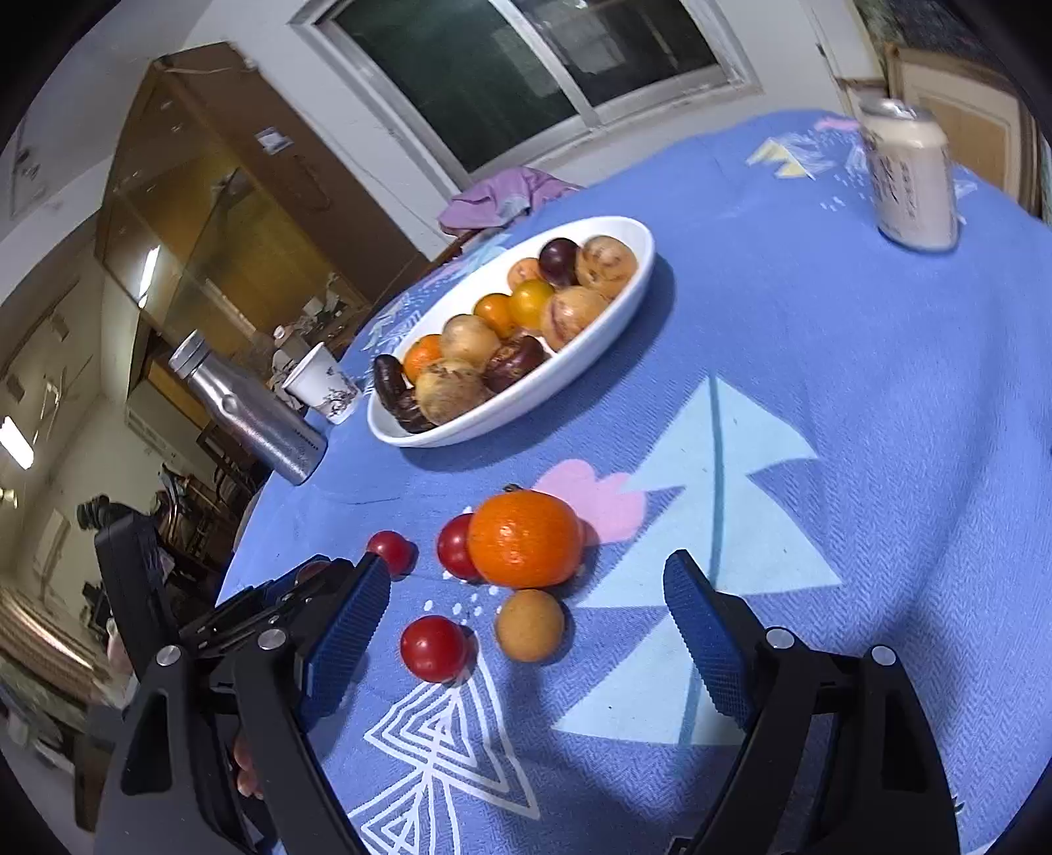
Checking the white plate against the orange at (524, 535), the farther from the camera turns out to be the white plate.
In camera coordinates, the paper cup has a depth of 16 in.
The range from the camera to the red tomato at (432, 645) is 6 in.
